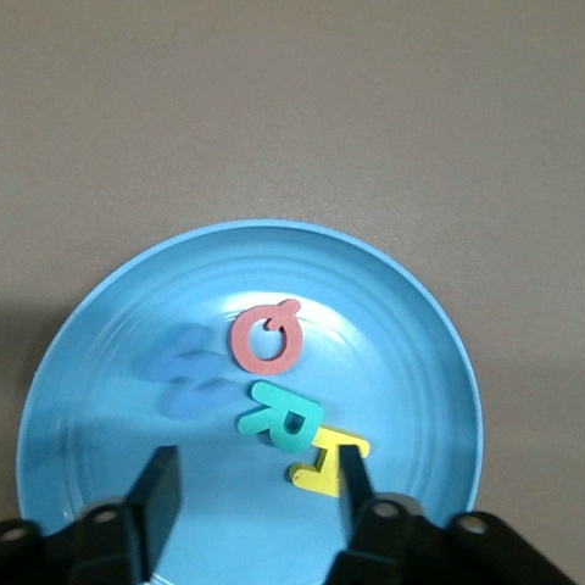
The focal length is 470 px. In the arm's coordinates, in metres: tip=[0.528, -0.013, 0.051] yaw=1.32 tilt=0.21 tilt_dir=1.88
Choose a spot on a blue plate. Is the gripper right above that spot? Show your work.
Blue plate: at (138, 374)
Where the gripper would land: (246, 431)
Error right in the image ~ -0.046 m
Error up in the image ~ 0.025 m
Image right, in the arm's axes = (cos(yaw), sin(yaw)) = (cos(1.32), sin(1.32)) = (0.248, 0.969)
Image up, in the arm's axes = (-sin(yaw), cos(yaw)) = (-0.969, 0.248)
Move = error right * image right + error up * image up = -0.046 * (0.248, 0.969) + 0.025 * (-0.969, 0.248) = (-0.036, -0.038) m
New position = tip + move = (0.528, -0.013) + (-0.036, -0.038) = (0.492, -0.051) m
Length of the move = sqrt((-0.036)**2 + (-0.038)**2) = 0.052 m
Lined up (within 0.02 m)? 0.052 >= 0.02, so no
